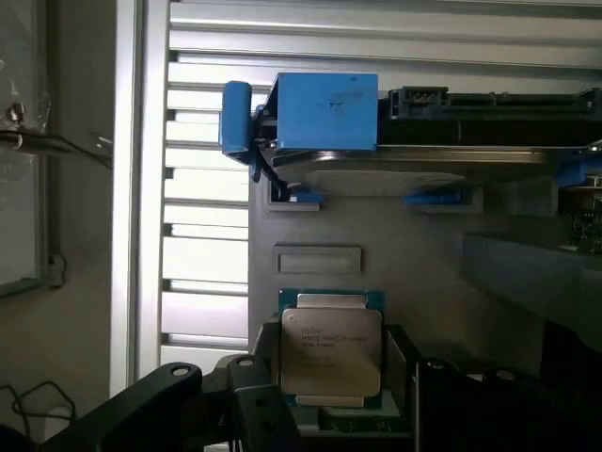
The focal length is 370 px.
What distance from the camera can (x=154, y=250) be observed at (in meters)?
0.263

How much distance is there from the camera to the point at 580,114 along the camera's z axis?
0.321 feet

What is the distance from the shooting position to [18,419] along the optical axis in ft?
3.767

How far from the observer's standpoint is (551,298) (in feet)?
0.477

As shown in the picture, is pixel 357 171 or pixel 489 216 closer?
pixel 357 171

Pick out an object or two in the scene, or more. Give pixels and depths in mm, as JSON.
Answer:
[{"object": "cpu", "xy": [331, 347], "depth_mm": 146}]

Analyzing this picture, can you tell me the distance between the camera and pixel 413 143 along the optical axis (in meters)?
0.100

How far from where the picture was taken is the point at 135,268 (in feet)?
0.879

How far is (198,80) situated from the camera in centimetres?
25.5

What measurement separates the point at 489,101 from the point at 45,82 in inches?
47.81

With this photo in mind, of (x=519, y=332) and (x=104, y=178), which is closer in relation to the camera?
(x=519, y=332)

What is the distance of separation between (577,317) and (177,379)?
0.135 m

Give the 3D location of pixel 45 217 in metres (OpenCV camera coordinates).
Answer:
(-0.716, -0.038, 1.030)

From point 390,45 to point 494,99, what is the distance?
0.174 m

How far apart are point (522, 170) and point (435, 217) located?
12.9cm

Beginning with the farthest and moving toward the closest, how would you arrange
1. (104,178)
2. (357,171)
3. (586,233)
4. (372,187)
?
(104,178)
(586,233)
(372,187)
(357,171)

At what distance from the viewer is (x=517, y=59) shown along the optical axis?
246mm

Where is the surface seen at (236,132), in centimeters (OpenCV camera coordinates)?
(-1.6, -2.4, 9.2)
